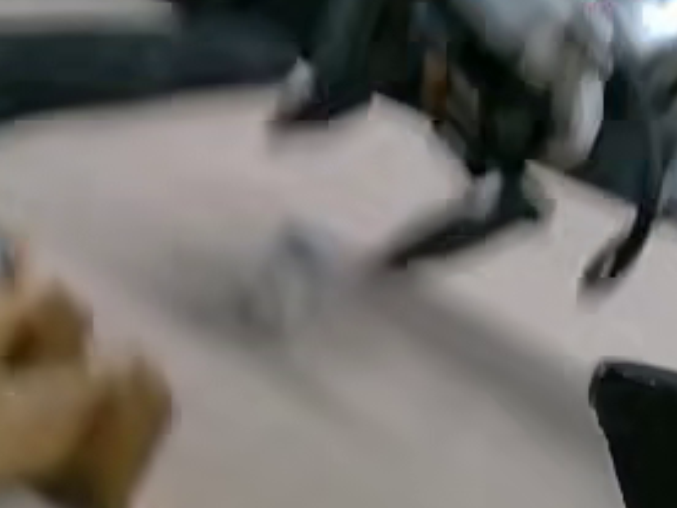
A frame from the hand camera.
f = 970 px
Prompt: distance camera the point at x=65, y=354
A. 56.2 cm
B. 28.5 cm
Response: B

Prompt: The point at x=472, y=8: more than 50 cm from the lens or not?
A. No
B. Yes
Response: A

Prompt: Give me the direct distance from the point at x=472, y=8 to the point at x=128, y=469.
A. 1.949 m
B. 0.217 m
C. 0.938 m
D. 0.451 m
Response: B

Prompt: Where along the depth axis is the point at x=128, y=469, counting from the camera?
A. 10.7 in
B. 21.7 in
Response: A

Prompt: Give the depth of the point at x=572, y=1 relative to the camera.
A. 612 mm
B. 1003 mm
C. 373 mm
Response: C

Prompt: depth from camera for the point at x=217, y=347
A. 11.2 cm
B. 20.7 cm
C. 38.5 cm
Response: C

